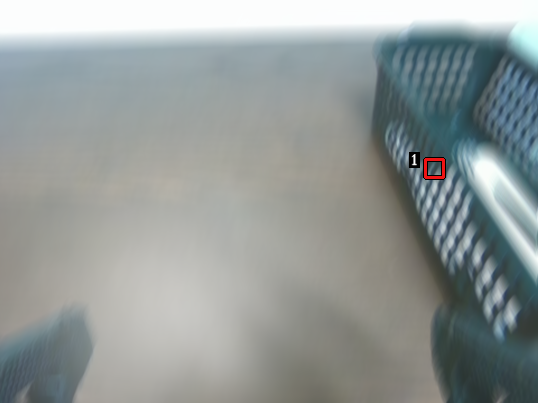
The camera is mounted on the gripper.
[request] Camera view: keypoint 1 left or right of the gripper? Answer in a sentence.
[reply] To center on keypoint 1, the arm must translate right.
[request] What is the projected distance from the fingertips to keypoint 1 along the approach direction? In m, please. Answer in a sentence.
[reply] In the gripper's forward direction, the gap from the tips to keypoint 1 measures 0.161m.
